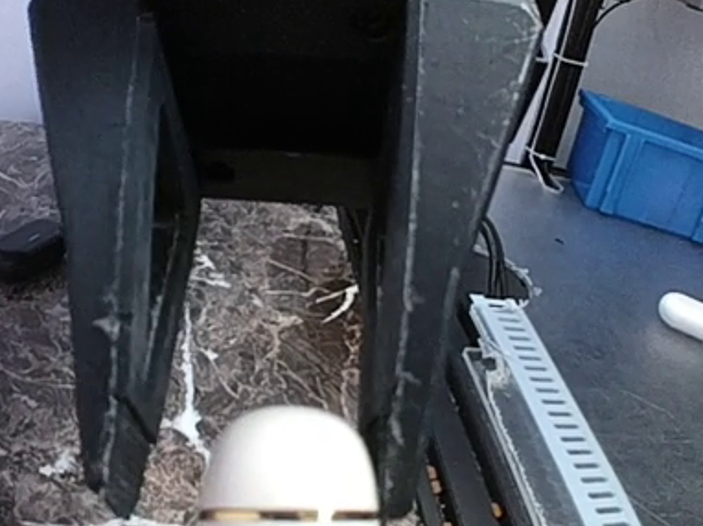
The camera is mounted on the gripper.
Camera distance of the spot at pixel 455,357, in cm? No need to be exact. 40
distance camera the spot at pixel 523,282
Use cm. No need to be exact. 51
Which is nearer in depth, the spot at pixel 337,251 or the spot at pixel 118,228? spot at pixel 118,228
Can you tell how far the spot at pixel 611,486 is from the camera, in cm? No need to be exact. 32
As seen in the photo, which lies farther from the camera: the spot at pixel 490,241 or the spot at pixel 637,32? spot at pixel 637,32
